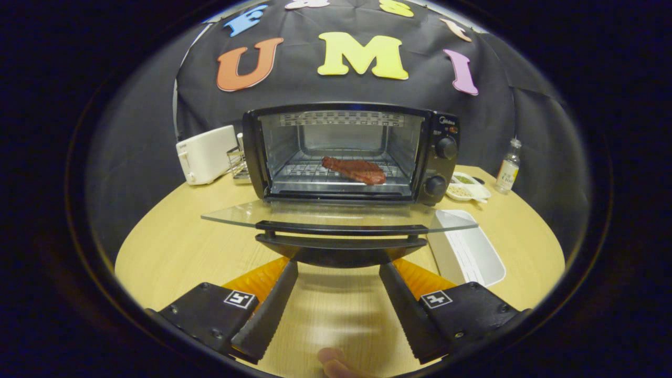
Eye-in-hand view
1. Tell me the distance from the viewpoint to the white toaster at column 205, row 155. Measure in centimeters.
35.4 cm
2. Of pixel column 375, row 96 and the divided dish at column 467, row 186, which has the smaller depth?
the divided dish at column 467, row 186
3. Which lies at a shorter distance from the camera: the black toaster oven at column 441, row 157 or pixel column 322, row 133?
the black toaster oven at column 441, row 157
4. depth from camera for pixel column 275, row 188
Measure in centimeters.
28.4 cm
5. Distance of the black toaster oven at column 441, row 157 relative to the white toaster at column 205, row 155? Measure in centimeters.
56.0 cm
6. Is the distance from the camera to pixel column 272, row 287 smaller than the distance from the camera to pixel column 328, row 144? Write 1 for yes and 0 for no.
1
